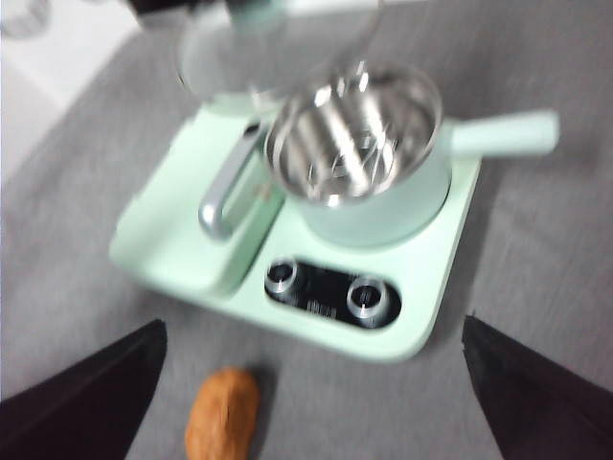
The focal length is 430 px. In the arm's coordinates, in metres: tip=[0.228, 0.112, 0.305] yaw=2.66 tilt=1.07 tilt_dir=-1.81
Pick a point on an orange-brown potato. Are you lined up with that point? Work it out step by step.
Orange-brown potato: pixel (220, 428)
Where the gripper would land if it went straight down: below the image
Offset right in the image ≈ -0.178 m
Offset up in the image ≈ 0.034 m
Image right, in the arm's axes = (cos(yaw), sin(yaw)) = (cos(2.66), sin(2.66)) = (-0.886, 0.463)
Image up, in the arm's axes = (-sin(yaw), cos(yaw)) = (-0.463, -0.886)
Move = offset right · image right + offset up · image up = -0.178 · (-0.886, 0.463) + 0.034 · (-0.463, -0.886) = (0.142, -0.113) m
New position = tip + move = (0.228, 0.112) + (0.142, -0.113) = (0.370, -0.001) m
Distance to move = √(0.142² + (-0.113)²) = 0.181 m
Lined up (within 0.02 m)? 0.181 ≥ 0.02, so no
